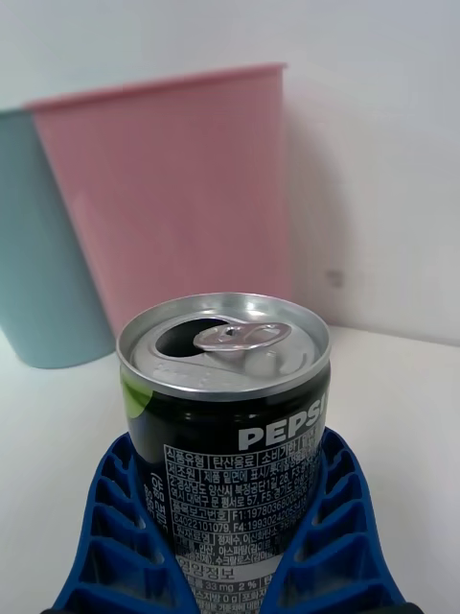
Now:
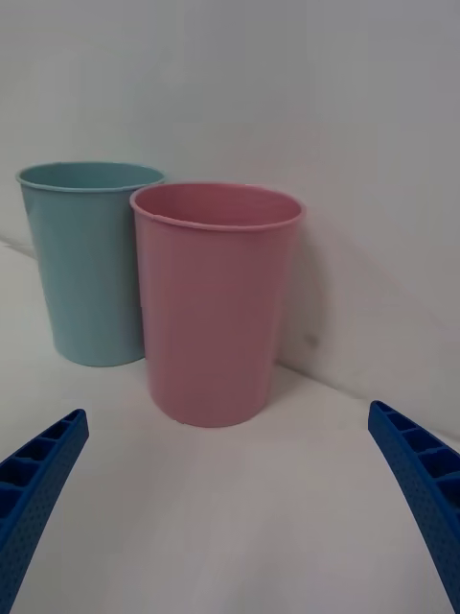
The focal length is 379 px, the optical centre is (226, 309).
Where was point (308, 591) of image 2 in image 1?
out of view
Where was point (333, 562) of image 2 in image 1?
[445, 596]
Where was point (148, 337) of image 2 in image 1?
[105, 308]
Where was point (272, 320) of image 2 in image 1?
[269, 243]
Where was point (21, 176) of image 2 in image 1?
out of view
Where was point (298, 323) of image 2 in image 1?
[310, 257]
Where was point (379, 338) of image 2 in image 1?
[425, 246]
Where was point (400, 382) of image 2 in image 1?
out of view
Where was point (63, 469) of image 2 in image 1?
on the gripper
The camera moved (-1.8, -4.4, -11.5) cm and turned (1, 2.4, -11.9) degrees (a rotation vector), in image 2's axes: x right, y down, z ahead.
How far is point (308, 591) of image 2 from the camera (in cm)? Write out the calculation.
Match in image 1: out of view, so can't triangulate
Depth by eye ≈ 26.9 cm
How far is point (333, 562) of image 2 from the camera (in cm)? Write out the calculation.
Match in image 1: (445, 596)
Lens distortion: small
With the camera's turn undone = (445, 596) rotated by (-1, -2.4, 11.9) degrees = (364, 638)
Parallax in y = 638 − 562 = 76 px
Pixels from centre = 638 − 309 = 329 px
Depth = (focal length × move down − pixels from centre × move ahead) ÷ parallax = (379 × (-4.4) − 329 × (-11.5)) ÷ 76 = (-1667.6 − (-3783.5)) ÷ 76 = 2115.9 ÷ 76 = 27.8 cm
